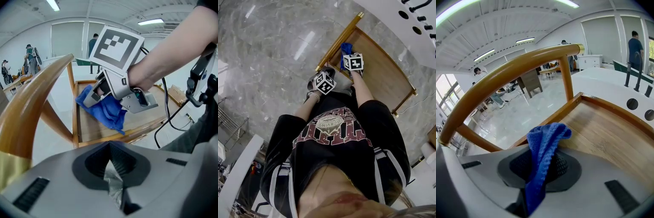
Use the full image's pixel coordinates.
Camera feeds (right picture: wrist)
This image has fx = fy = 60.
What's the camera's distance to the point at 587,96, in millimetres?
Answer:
Approx. 153 mm
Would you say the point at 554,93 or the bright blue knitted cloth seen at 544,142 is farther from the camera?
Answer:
The point at 554,93
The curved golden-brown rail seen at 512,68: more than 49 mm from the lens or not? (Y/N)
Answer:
Y
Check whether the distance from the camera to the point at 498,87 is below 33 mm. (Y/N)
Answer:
N
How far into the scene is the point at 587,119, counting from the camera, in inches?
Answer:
Approx. 4.8 in
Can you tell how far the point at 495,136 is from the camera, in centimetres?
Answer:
Approx. 109.1 cm
